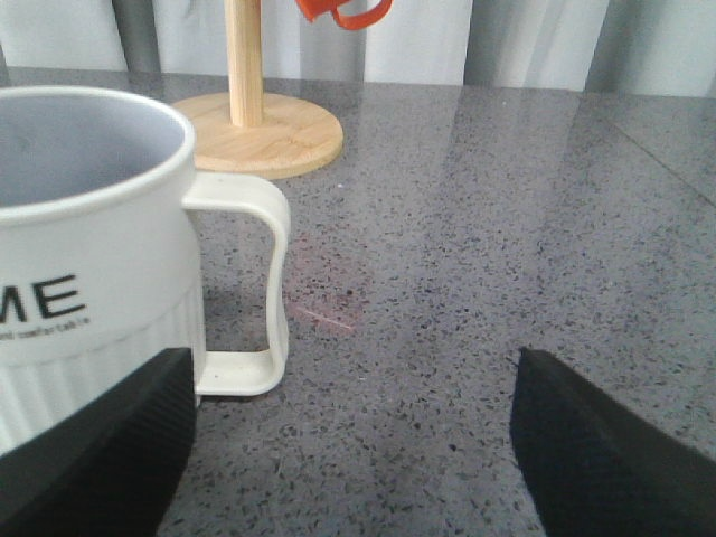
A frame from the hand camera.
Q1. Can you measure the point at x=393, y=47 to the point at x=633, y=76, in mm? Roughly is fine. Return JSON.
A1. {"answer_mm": 251}

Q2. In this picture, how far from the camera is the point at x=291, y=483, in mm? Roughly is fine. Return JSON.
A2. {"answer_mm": 173}

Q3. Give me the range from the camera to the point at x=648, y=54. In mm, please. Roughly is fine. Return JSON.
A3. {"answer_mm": 543}

